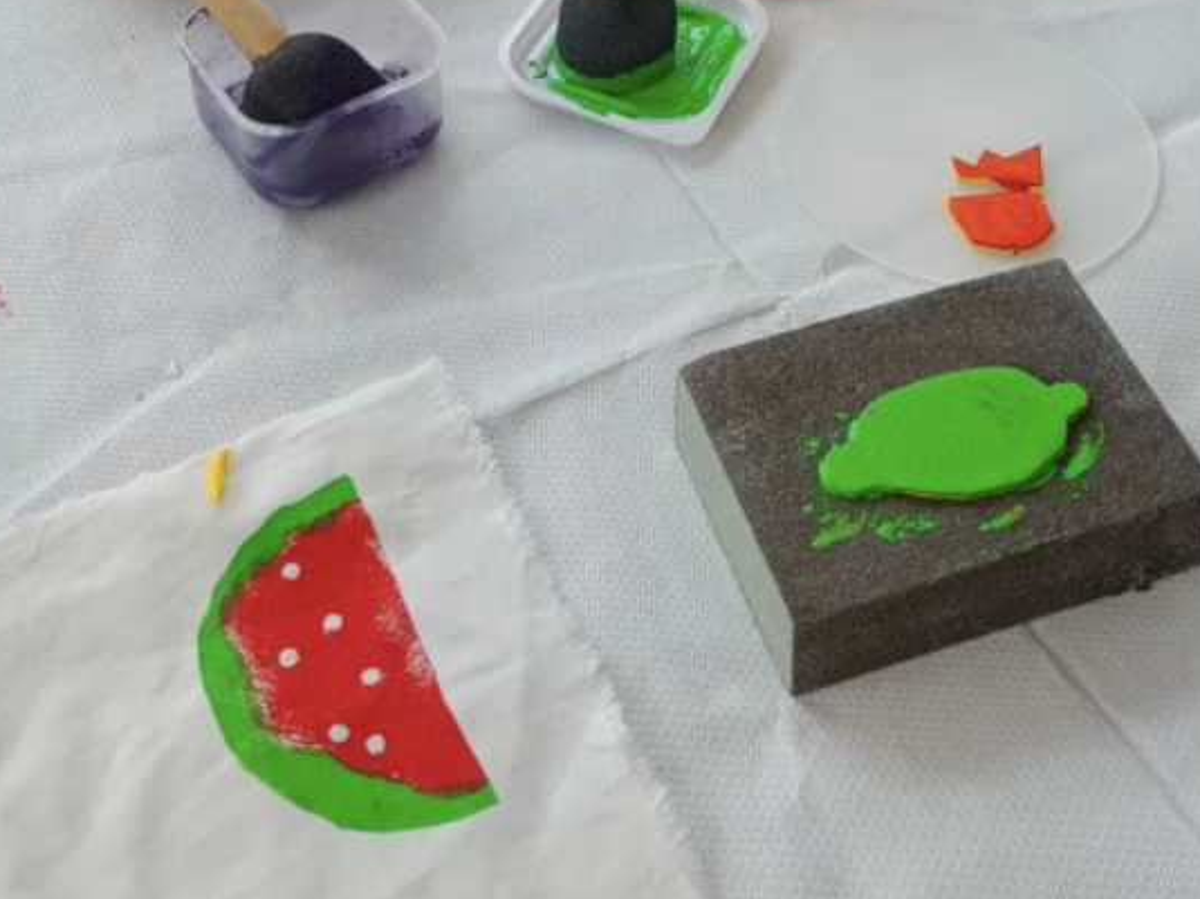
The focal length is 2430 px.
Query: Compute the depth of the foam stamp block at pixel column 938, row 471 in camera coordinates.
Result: That's 18.3 inches.
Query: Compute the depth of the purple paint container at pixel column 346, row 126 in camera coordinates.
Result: That's 21.3 inches.
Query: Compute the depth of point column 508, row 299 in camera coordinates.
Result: That's 21.1 inches.
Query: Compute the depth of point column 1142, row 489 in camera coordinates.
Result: That's 18.3 inches.
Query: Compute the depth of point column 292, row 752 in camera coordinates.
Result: That's 17.8 inches.
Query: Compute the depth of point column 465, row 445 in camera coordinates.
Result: That's 19.7 inches.
